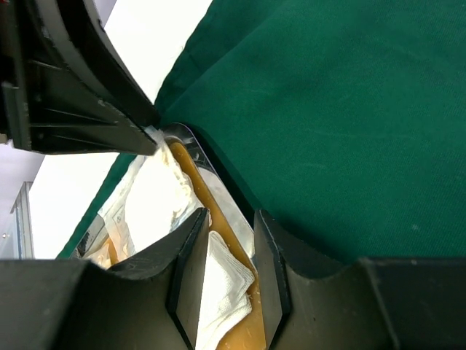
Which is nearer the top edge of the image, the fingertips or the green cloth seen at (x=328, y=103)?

The green cloth seen at (x=328, y=103)

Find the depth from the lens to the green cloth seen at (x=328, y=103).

About 0.149 m

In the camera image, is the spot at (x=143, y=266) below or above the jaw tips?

Below

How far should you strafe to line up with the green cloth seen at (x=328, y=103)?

0.053 m to the right

